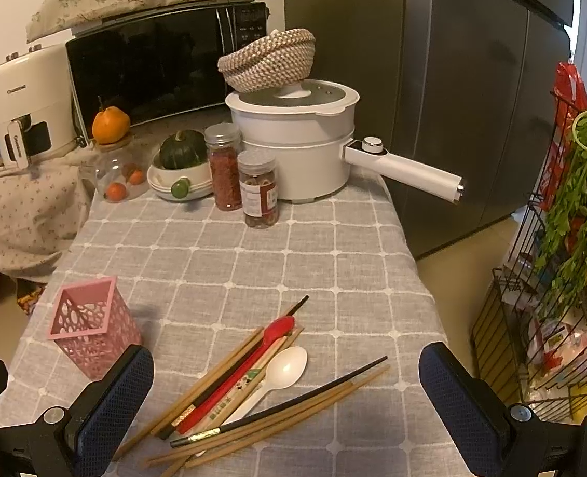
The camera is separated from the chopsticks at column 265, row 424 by 27.0 centimetres.
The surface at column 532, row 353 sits 37.0 centimetres from the camera.
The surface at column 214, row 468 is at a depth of 23.7 centimetres.
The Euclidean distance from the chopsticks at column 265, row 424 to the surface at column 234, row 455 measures 4.5 centimetres.
